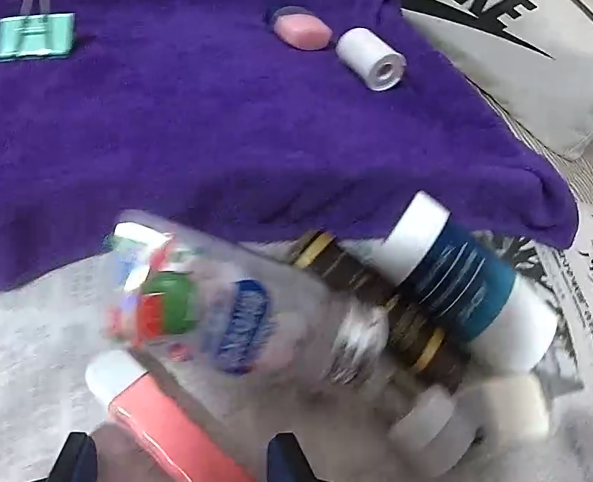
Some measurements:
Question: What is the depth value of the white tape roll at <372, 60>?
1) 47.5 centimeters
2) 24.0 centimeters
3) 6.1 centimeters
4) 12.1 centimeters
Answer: 2) 24.0 centimeters

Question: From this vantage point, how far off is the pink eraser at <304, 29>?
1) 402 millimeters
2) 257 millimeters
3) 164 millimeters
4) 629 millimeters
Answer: 2) 257 millimeters

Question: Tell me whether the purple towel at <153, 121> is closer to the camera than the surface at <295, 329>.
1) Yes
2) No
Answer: 2) No

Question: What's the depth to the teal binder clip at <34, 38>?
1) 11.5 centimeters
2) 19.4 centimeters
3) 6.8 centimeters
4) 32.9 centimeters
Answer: 2) 19.4 centimeters

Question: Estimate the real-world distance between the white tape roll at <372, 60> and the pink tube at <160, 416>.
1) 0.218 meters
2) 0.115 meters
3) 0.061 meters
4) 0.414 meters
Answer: 1) 0.218 meters

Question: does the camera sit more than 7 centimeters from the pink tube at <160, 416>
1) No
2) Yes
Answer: 2) Yes

